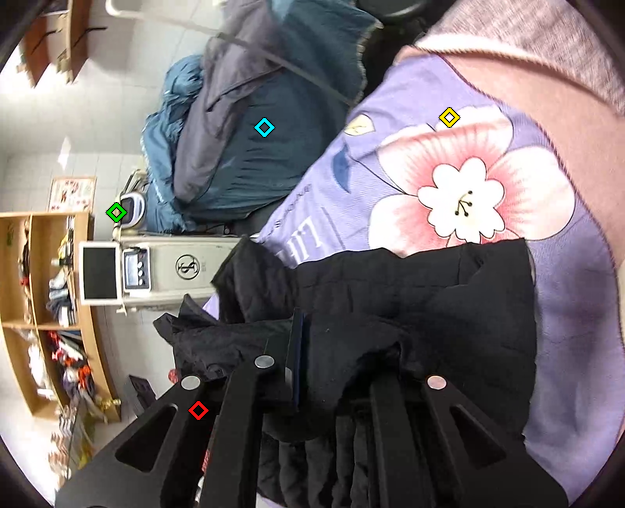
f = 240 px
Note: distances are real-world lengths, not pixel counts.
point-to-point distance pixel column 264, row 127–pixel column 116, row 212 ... 1834 mm
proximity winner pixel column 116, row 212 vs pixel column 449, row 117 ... Pixel column 449, row 117
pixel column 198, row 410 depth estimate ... 58 mm
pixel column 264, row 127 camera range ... 627 mm
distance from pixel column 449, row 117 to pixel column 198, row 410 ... 227 mm
